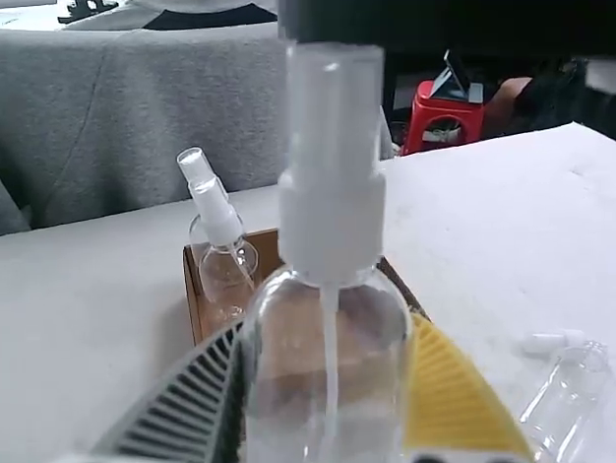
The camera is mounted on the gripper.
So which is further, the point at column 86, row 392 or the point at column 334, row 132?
the point at column 86, row 392
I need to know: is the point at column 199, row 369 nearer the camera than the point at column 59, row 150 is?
yep
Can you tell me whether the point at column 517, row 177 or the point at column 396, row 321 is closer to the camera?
the point at column 396, row 321
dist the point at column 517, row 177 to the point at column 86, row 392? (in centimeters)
approximately 55.2 cm
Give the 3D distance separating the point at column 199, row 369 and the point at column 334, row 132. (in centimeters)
approximately 5.7 cm
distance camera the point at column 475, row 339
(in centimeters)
approximately 37.4 cm
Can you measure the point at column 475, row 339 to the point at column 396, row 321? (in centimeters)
approximately 30.4 cm
